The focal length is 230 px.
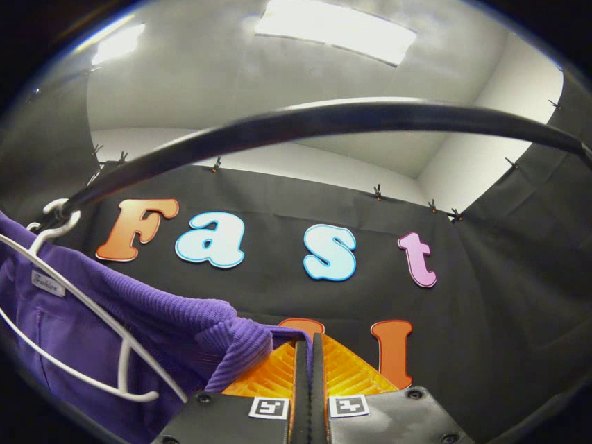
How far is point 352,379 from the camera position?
3.06 inches

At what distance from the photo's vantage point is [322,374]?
8.2 cm

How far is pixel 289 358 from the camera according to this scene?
103mm

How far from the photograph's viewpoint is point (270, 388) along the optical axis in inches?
2.92

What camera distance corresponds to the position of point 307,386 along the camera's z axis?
7.3 centimetres

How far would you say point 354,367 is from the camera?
0.088 meters

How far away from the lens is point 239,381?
78 mm

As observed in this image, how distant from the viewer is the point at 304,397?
6.4 cm

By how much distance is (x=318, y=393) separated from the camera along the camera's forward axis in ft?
0.219
